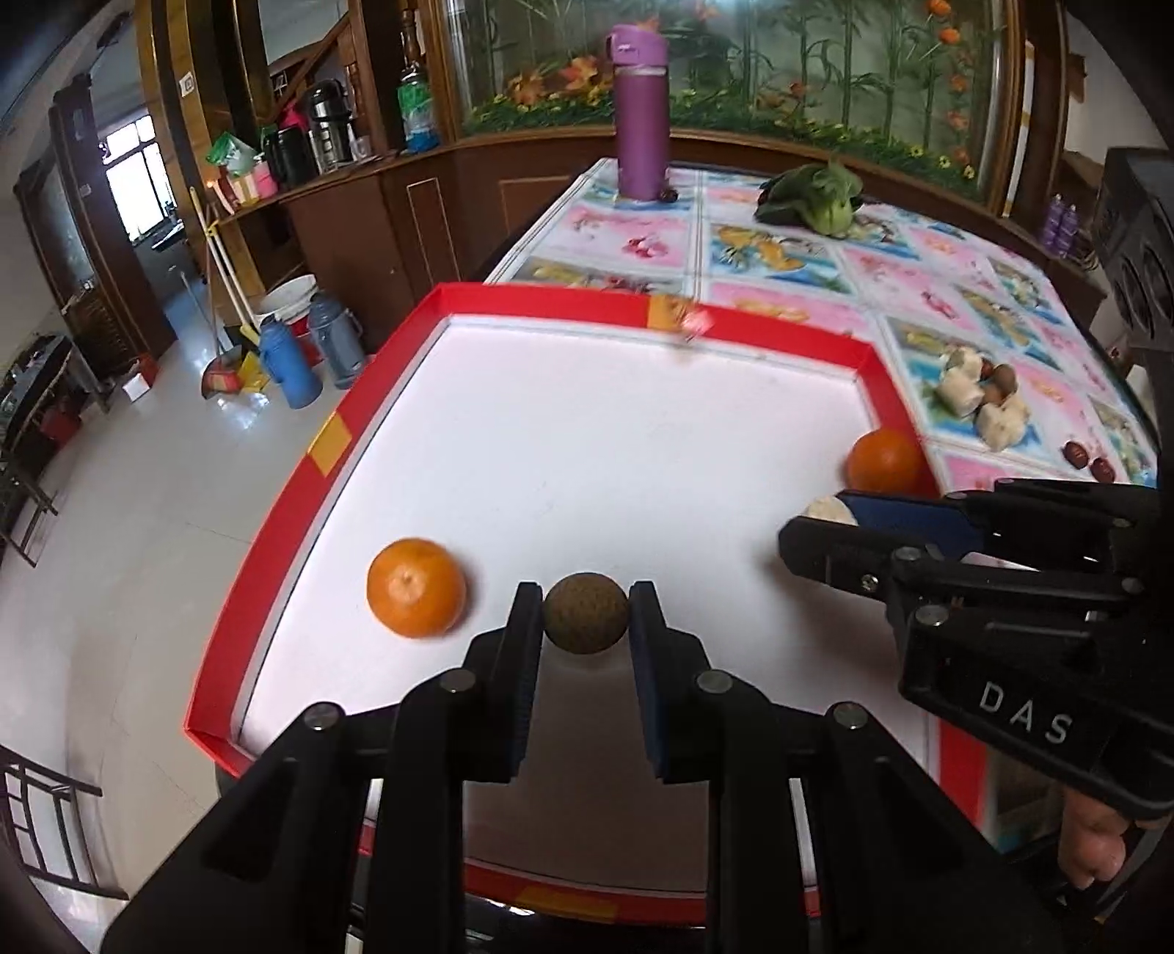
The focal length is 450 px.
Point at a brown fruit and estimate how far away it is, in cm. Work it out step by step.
Pixel: (585, 607)
Endpoints: (585, 572), (585, 654)
Size in the image = 654 - 572 = 82 px
True size ≈ 2.2 cm
Distance from the camera = focal length * true size / size in the image = 450 * 2.2 / 82 = 12.1 cm
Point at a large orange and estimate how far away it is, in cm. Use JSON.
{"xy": [413, 577], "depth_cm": 12.9}
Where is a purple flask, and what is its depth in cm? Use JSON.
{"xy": [642, 183], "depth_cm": 43.6}
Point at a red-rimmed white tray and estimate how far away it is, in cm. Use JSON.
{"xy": [536, 432], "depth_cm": 20.3}
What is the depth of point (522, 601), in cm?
11.0
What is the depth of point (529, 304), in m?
0.246
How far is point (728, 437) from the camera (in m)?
0.202
